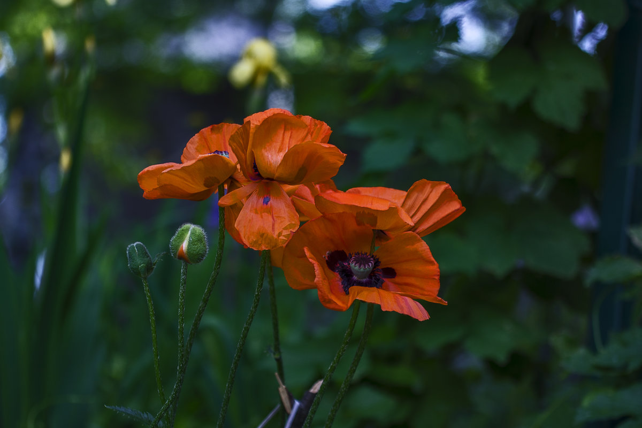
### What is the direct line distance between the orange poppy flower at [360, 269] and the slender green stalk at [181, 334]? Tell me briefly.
Around 4.7in.

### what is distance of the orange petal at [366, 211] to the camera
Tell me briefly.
I'd say 16.8in.

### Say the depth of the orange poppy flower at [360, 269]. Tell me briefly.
About 17.5in from the camera.

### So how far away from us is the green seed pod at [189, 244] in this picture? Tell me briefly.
Maybe 17.4in.

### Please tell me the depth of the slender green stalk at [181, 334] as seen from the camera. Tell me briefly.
Somewhere near 16.8in.

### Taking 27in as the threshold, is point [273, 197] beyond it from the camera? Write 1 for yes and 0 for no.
0

